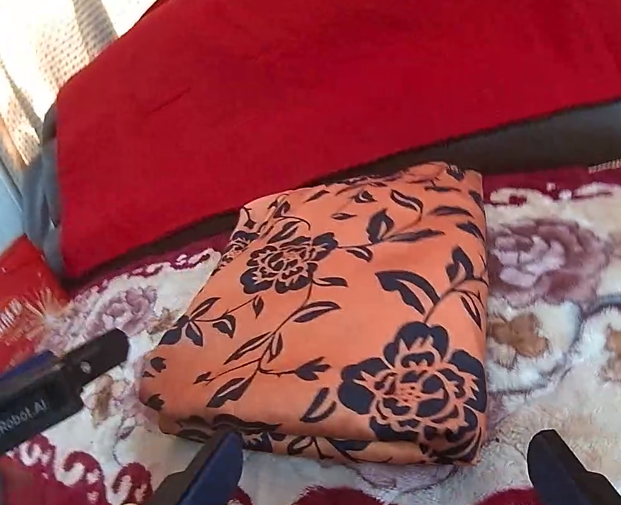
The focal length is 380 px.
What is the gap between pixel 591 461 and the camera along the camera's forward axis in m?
0.142

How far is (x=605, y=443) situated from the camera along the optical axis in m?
0.145

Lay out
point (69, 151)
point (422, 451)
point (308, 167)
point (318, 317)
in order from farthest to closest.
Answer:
point (69, 151)
point (308, 167)
point (318, 317)
point (422, 451)

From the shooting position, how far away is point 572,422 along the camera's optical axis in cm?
16.6

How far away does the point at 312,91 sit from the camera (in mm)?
527

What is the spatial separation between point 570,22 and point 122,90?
0.802 m

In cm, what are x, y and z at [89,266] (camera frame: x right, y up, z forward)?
(-52.2, -1.0, 79.7)

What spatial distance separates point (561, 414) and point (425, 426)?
0.087 meters

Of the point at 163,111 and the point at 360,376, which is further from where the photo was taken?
the point at 163,111

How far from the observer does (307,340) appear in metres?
0.241

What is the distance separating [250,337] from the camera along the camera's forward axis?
0.861 feet

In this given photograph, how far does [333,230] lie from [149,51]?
25.18 inches

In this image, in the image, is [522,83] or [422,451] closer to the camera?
[422,451]

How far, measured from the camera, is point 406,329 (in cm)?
22.3

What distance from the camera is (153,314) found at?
0.494 m

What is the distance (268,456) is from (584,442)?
0.658 feet

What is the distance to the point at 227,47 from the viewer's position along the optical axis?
1.888ft

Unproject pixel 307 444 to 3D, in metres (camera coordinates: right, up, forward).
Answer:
(-0.005, -0.113, 0.208)

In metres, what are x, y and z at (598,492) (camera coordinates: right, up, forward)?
(0.067, -0.055, 0.058)

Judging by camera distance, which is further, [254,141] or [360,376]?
[254,141]

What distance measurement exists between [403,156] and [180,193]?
0.391m

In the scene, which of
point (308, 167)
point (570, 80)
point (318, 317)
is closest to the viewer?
point (318, 317)

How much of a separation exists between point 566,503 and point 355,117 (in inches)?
20.17
